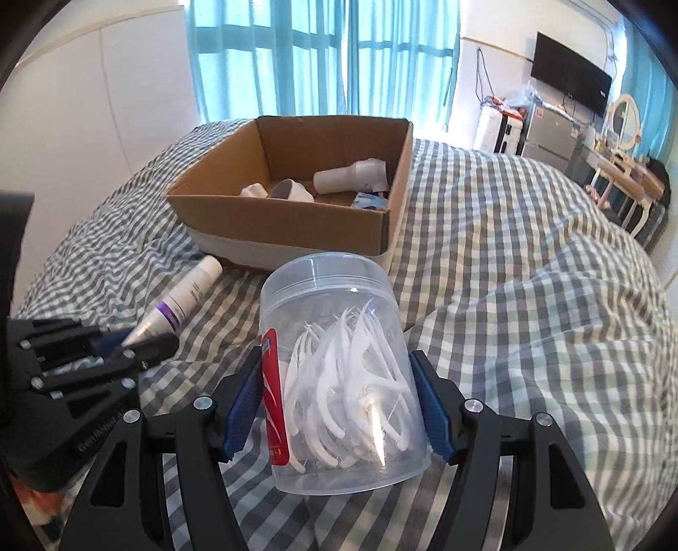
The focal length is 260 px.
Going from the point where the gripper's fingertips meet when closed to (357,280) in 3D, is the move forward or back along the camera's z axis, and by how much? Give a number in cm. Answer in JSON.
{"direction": "back", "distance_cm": 3.3}

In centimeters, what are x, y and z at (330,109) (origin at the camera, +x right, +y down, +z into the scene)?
(-6.5, -133.4, 168.3)

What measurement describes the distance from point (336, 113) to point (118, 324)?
86.03 inches

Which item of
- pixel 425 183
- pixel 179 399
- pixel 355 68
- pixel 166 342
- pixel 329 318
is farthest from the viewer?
pixel 355 68

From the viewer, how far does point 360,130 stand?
28.1 cm

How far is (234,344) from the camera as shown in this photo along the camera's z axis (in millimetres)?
229

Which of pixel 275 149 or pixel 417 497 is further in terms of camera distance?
pixel 275 149

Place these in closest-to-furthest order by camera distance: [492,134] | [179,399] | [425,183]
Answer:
[179,399] → [425,183] → [492,134]

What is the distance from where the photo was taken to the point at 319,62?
4.185 ft

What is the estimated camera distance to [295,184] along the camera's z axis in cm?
24.6

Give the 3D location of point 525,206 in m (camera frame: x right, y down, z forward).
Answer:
(0.224, -0.093, 0.245)

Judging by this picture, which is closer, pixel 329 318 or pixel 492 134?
pixel 329 318

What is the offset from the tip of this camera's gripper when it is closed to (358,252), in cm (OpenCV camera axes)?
(1.4, -6.1, 6.7)

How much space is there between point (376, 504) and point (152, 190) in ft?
1.818

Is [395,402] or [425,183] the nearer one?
[395,402]

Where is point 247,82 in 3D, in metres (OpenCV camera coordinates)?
(-0.427, -0.943, 0.892)

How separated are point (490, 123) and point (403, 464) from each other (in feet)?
6.195

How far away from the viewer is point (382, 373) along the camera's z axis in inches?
3.10

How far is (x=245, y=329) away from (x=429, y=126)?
2324 mm

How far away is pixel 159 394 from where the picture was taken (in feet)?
0.547

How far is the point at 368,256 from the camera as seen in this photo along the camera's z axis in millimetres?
198

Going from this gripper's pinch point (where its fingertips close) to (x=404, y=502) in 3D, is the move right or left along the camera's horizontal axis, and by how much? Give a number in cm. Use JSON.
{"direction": "right", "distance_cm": 3.0}

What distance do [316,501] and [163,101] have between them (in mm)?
988

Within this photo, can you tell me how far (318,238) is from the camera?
194mm

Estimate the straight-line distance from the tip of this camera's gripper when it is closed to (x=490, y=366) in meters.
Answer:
0.109

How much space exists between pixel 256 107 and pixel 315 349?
1.347m

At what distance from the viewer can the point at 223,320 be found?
0.244m
